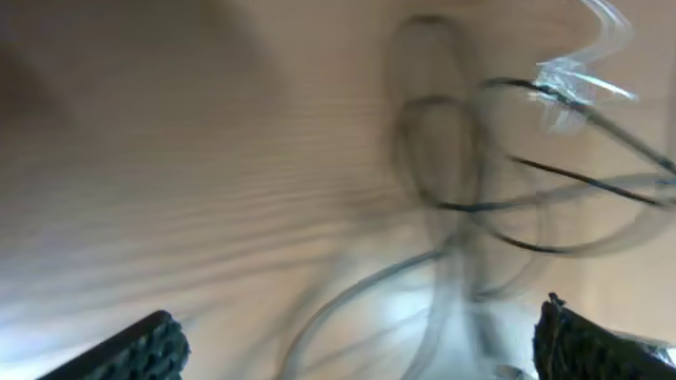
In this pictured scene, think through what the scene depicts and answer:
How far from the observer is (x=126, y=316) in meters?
0.170

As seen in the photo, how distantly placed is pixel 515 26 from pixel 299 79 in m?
0.339

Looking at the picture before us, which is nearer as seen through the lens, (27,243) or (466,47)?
(27,243)

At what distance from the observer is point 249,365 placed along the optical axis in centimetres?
21.4

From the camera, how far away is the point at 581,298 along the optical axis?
2.371 feet

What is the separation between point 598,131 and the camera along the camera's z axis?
666 millimetres

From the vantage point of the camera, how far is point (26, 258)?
0.146 meters

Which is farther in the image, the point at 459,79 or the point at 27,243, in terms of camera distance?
the point at 459,79

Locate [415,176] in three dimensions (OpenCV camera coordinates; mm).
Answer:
(62, -11, 317)

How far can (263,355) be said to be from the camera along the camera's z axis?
8.68 inches

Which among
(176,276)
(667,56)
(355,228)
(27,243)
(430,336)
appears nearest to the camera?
(27,243)

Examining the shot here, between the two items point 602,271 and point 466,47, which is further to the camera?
point 602,271

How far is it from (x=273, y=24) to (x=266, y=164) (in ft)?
0.244

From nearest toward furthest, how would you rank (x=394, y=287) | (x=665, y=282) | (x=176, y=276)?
(x=176, y=276) → (x=394, y=287) → (x=665, y=282)

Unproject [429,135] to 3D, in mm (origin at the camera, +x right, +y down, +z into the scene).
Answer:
(75, -45, 328)

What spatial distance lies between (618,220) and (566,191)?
141mm

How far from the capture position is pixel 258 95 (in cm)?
21.0

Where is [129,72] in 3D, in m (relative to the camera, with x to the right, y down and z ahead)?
(-0.084, -0.048, 0.167)

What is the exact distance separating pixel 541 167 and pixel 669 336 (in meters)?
0.416

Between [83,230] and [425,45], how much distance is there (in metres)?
0.268

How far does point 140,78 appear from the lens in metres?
0.170

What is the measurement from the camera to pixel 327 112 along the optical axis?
0.246m

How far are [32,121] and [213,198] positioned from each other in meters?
0.074
